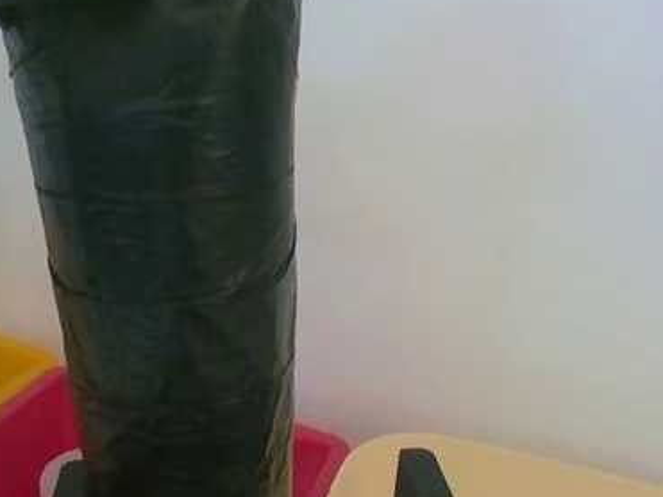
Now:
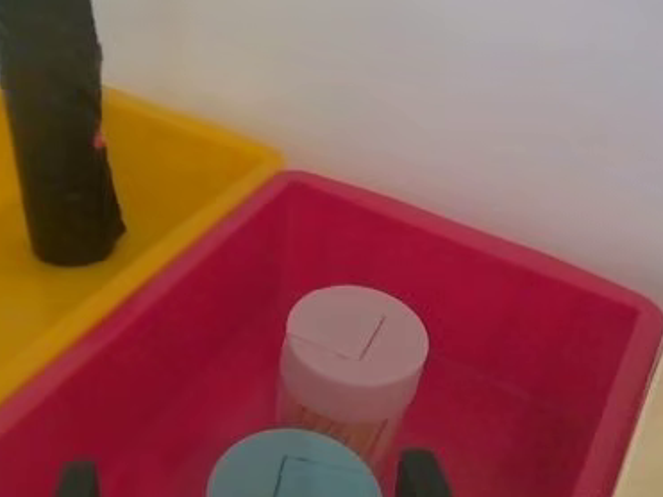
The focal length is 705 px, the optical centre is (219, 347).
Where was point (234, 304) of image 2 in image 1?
[16, 482]
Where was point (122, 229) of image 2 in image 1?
out of view
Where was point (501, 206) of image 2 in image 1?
hidden
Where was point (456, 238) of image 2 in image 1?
hidden
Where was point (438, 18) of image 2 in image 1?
hidden
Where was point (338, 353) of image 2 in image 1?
out of view
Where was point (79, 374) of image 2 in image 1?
out of view
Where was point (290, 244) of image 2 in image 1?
[66, 428]
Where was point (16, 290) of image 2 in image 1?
out of view
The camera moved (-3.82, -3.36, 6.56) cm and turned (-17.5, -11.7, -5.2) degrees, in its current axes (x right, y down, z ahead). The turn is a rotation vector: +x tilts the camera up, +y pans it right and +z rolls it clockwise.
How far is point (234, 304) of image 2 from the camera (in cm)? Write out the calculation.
In image 1: (16, 482)
Lens distortion: small
Corrected for the turn = (16, 482) rotated by (17.5, 11.7, 5.2) degrees = (166, 252)
Shift in x = 166 − 234 = -68 px
Pixels from centre = 166 − 219 = -53 px
Depth = (focal length × move right − pixels from centre × move ahead) / shift = (705 × (-3.82) − (-53) × 6.56) / (-68) = (-2693.1 − (-347.68)) / (-68) = -2345.42 / (-68) = 34.5 cm
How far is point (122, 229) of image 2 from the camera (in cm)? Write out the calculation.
In image 1: out of view, so can't triangulate
Depth by eye ≈ 39.3 cm
